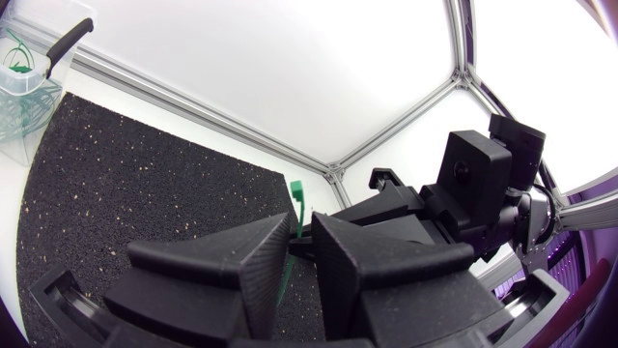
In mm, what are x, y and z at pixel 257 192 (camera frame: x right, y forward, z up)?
(-101, 508, -83)

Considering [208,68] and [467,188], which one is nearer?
[467,188]

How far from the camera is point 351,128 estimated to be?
2.646ft

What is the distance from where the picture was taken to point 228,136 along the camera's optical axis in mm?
569

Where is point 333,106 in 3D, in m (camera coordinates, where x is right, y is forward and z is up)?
(0.108, 0.682, 0.163)

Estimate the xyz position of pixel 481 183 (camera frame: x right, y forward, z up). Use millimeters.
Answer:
(103, 93, -15)

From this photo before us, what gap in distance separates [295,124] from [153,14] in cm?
51.8

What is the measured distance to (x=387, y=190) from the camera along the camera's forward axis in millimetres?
141

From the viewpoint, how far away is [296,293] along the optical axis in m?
0.396

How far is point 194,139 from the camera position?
0.457m

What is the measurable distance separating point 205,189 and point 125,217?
17.3 cm

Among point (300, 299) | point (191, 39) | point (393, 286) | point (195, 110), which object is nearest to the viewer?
point (393, 286)

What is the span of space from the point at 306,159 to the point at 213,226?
0.508 meters

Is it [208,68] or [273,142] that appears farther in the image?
[273,142]

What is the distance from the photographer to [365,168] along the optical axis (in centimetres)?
90.7

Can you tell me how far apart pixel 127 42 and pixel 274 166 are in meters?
0.533

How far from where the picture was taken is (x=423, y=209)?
0.129 m

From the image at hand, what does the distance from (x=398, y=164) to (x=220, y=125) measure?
2.215ft

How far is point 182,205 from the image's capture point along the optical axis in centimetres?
32.6

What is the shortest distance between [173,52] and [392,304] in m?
0.505

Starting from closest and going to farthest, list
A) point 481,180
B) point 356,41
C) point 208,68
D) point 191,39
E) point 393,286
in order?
point 393,286, point 481,180, point 191,39, point 208,68, point 356,41

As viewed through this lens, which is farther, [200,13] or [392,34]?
[392,34]

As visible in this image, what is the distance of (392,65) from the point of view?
597 mm
